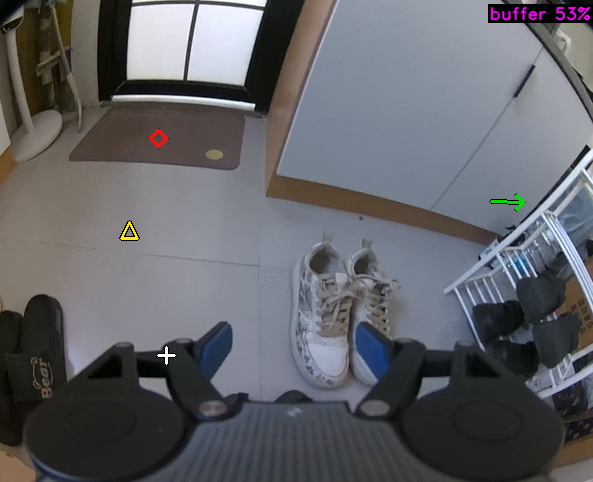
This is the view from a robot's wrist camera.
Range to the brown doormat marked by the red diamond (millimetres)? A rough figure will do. 781 mm
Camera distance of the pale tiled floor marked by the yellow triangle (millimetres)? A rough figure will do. 547 mm
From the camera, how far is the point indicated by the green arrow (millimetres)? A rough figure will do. 745 mm
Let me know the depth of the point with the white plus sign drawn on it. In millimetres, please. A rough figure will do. 82 mm
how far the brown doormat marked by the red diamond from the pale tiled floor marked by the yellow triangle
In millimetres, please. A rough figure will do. 397 mm
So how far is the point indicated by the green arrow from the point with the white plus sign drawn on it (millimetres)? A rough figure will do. 1118 mm
